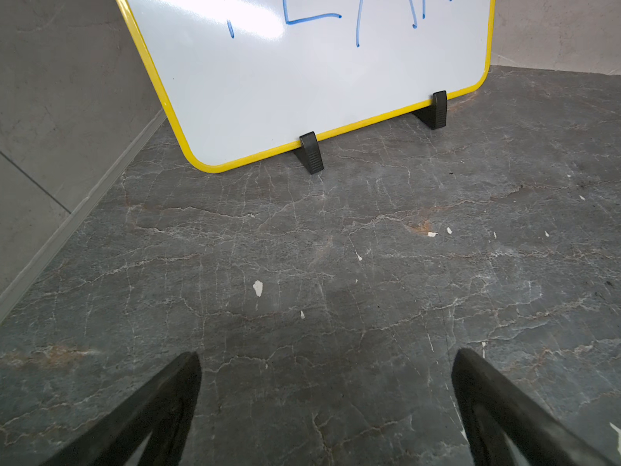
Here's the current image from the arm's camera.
Question: Tell me if the whiteboard at pixel (318,88) is nearer to the camera than 38cm. Answer in JSON.
Answer: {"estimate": true}

Question: Tell me if point (528,174) is nearer to the camera than 10cm. Answer in JSON.
Answer: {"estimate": false}

Question: Tell me if point (348,444) is nearer to the camera than 6cm. Answer in JSON.
Answer: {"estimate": false}

Question: Tell me if point (408,392) is nearer to the camera than 8.9cm. Answer in JSON.
Answer: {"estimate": false}

